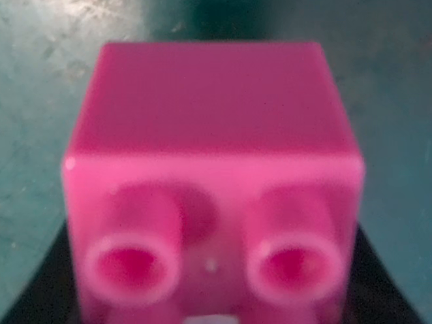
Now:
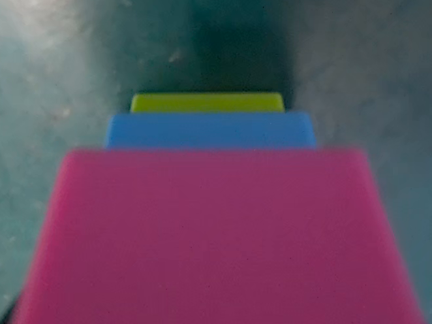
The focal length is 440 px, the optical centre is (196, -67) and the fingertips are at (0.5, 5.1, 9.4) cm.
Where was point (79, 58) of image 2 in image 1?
[96, 24]
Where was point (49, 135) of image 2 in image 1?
[65, 92]
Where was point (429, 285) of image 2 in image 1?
[394, 256]
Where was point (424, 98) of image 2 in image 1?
[388, 78]
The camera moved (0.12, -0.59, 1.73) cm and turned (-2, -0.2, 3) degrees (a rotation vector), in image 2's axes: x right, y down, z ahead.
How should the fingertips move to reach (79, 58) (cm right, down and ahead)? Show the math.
Match in image 1: (96, 24)
Lens distortion: small
Corrected for the turn = (96, 24) rotated by (2, 0.2, -3) degrees = (103, 13)
Disparity in y = 13 − 58 = -45 px
Pixels from centre = 13 − (-67) = 80 px
Depth = (focal length × move down − pixels from centre × move ahead) / disparity = (440 × (-0.59) − 80 × 1.73) / (-45) = (-259.6 − 138.4) / (-45) = -398 / (-45) = 8.8 cm
Right of the camera ≈ -2.3 cm
Down from the camera ≈ 2.3 cm
Offset = (right, down, depth) − fingertips = (-2.3, 2.3, 8.8) − (0.5, 5.1, 9.4) = (-2.8, -2.8, -0.6) cm
Would closing now pinch that exact spot? no
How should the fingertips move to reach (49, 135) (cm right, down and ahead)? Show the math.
Match in image 1: (65, 92)
Lens distortion: small
Corrected for the turn = (65, 92) rotated by (2, 0.2, -3) degrees = (76, 81)
Disparity in y = 81 − 135 = -54 px
Pixels from centre = 81 − (-67) = 148 px
Depth = (focal length × move down − pixels from centre × move ahead) / disparity = (440 × (-0.59) − 148 × 1.73) / (-54) = (-259.6 − 256.04) / (-54) = -515.64 / (-54) = 9.5 cm
Right of the camera ≈ -3.2 cm
Down from the camera ≈ 4.1 cm
Offset = (right, down, depth) − fingertips = (-3.2, 4.1, 9.5) − (0.5, 5.1, 9.4) = (-3.7, -1.0, 0.1) cm
Would closing now pinch that exact spot? maybe
